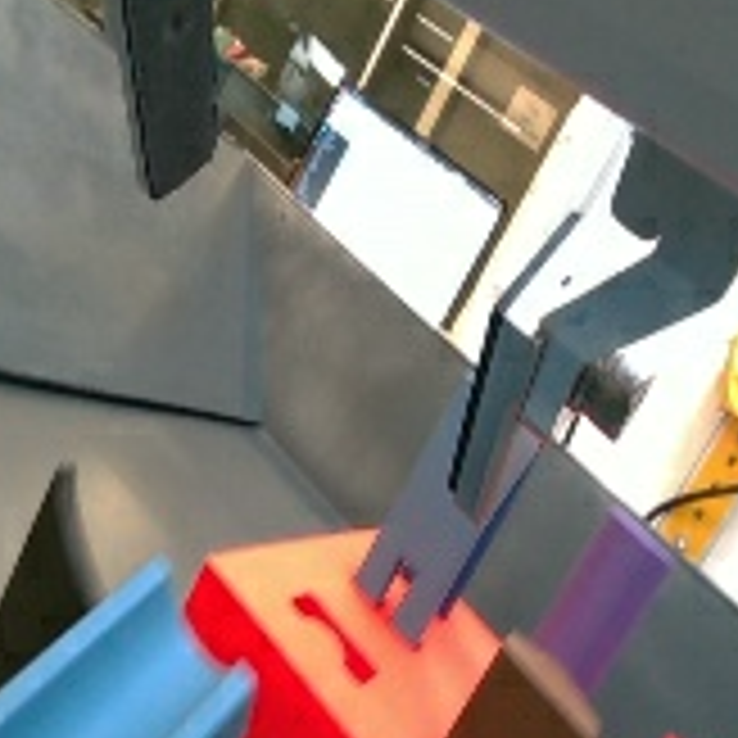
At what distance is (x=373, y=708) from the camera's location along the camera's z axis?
0.28 metres

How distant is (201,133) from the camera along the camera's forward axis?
0.533 ft

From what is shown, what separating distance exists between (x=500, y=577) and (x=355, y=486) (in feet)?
0.45

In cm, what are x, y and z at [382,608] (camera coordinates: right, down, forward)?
(0.7, 9.3, 36.4)

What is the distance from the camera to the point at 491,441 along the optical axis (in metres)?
0.13

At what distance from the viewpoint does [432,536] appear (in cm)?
35.4

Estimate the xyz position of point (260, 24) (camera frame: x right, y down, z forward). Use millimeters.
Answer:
(-790, -1852, 5141)

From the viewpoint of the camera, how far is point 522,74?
4665 millimetres

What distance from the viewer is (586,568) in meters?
0.33

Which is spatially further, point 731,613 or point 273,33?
point 273,33

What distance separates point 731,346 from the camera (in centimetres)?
61.2

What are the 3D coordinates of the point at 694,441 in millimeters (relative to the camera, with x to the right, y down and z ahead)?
(267, 46, 617)

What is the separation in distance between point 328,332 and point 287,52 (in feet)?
15.54

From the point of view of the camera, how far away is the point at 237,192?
669 mm

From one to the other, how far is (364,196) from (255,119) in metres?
2.09

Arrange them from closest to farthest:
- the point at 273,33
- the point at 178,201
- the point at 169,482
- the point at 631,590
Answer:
the point at 631,590
the point at 169,482
the point at 178,201
the point at 273,33

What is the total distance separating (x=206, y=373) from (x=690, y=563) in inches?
15.16

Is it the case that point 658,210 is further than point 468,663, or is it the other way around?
point 468,663

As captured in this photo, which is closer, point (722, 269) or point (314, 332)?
point (722, 269)

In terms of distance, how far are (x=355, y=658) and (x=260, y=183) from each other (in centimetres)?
46.0

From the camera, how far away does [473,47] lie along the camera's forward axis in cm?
478.2

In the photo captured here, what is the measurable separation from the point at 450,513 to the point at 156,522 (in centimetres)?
16.2

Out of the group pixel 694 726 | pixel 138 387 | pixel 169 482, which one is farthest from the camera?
pixel 694 726
